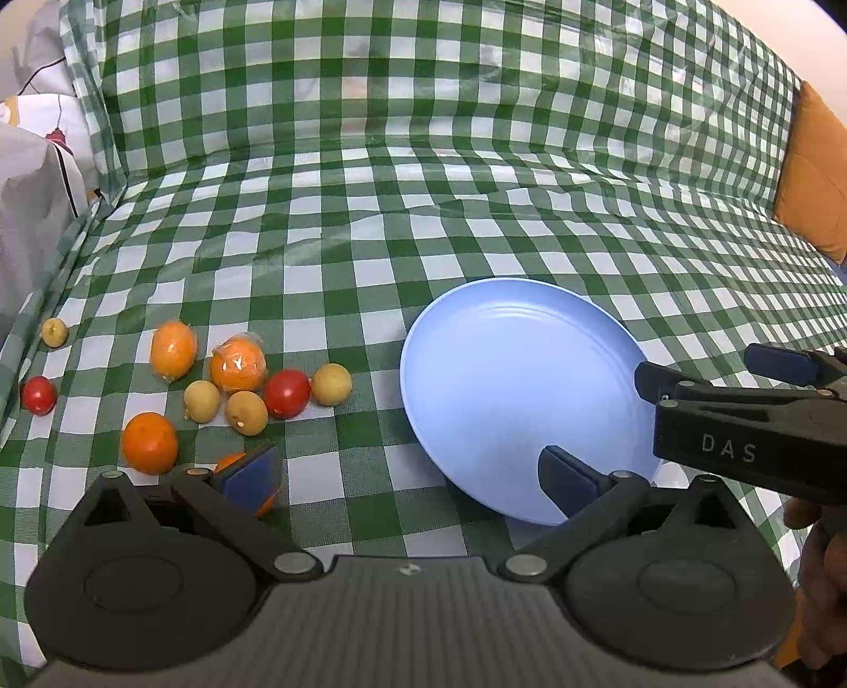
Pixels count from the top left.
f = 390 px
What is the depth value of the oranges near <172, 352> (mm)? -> Depth: 232 millimetres.
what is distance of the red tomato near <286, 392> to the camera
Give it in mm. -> Somewhere near 232 millimetres.
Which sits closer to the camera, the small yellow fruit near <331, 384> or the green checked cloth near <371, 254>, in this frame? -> It's the small yellow fruit.
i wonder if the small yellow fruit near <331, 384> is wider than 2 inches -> no
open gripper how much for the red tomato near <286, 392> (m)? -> About 0.032 metres, judging by the image.
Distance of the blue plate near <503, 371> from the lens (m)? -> Roughly 0.278 metres.
